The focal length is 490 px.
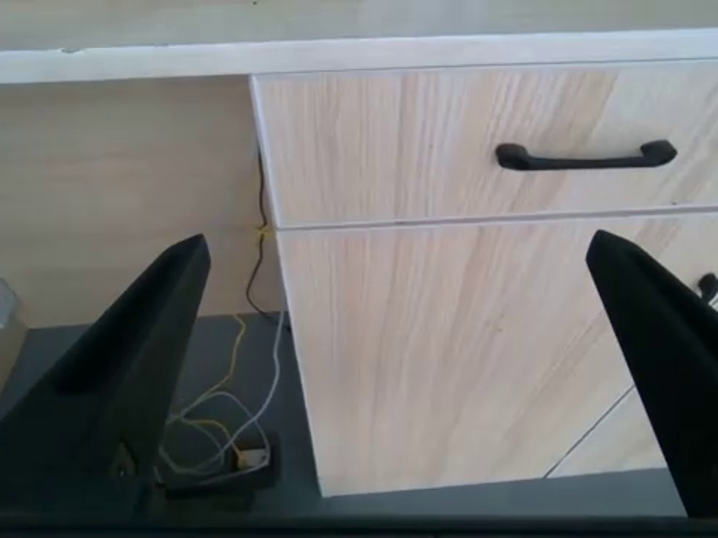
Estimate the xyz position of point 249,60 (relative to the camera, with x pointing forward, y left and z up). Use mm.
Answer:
(278, 62, 117)

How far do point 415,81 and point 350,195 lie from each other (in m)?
0.10

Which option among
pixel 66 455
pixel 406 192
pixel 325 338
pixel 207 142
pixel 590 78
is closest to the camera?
pixel 66 455

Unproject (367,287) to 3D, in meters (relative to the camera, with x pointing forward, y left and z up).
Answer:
(0.475, -0.007, -0.019)

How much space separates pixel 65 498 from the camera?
6.1 centimetres

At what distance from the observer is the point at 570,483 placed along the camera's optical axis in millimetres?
1041

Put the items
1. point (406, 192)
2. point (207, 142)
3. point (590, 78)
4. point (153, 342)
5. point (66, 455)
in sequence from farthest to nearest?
point (207, 142), point (406, 192), point (590, 78), point (153, 342), point (66, 455)

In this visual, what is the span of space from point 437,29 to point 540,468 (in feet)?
3.25

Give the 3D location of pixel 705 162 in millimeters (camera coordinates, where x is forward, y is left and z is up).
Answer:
(389, -275, 85)

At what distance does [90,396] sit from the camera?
74 mm

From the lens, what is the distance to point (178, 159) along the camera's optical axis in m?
0.91

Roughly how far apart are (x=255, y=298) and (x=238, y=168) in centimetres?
40.5

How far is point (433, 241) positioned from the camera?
431 millimetres

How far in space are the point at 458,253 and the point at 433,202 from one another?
0.08 m

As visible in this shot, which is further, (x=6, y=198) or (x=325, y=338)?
(x=6, y=198)

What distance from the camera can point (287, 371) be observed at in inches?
46.41

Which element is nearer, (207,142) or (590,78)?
(590,78)

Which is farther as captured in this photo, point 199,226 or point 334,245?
point 199,226

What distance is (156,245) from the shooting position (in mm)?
1076

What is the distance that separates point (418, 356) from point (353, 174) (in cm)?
32.1

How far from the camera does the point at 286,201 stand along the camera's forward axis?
369 millimetres

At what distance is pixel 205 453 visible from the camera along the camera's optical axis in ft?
3.53

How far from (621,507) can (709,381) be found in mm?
1127
